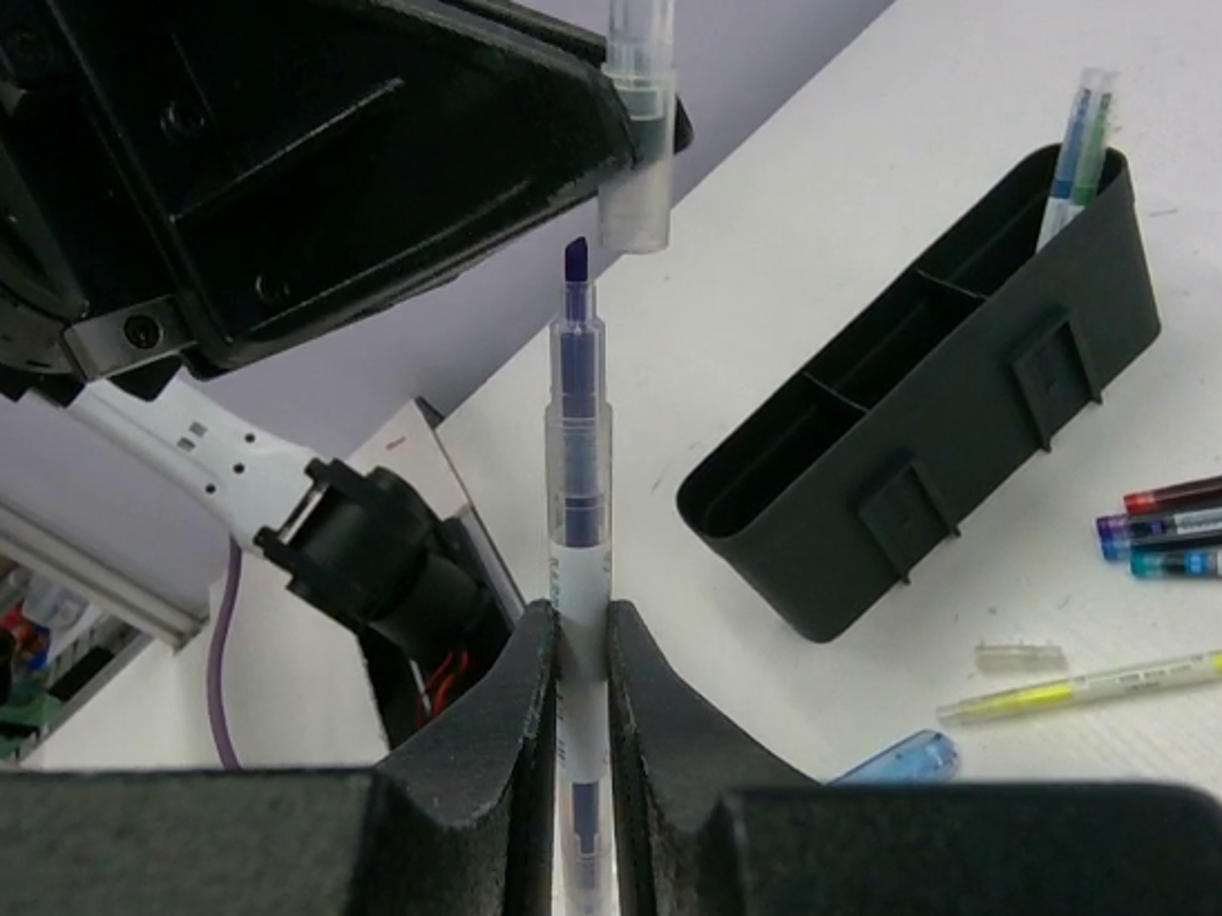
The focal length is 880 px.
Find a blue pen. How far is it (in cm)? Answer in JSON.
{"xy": [1080, 144], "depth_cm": 37.0}
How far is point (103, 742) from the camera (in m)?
0.786
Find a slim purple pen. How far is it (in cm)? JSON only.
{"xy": [577, 447], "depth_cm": 12.6}
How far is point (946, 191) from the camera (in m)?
0.570
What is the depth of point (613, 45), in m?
0.105
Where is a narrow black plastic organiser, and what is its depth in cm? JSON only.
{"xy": [912, 425], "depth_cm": 37.3}
